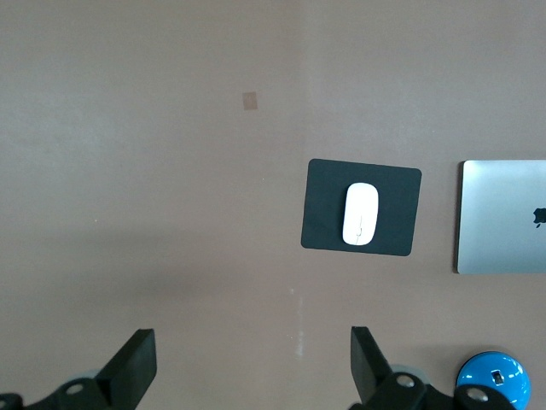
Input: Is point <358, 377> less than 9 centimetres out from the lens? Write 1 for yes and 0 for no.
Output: 0
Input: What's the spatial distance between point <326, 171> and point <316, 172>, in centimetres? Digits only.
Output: 1.7
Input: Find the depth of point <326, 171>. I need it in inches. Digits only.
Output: 23.4
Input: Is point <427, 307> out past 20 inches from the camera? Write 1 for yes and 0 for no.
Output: 1
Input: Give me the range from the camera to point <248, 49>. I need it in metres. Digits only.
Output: 0.559
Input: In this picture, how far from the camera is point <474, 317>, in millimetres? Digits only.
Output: 642
